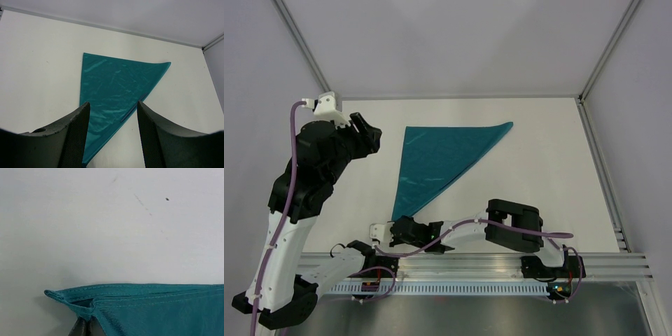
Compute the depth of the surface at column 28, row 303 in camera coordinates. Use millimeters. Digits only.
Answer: 143
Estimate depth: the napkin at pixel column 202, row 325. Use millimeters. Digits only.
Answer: 216
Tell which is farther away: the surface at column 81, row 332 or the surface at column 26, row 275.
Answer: surface at column 26, row 275
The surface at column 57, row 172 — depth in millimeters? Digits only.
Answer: 166
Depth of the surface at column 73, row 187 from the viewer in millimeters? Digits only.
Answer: 170
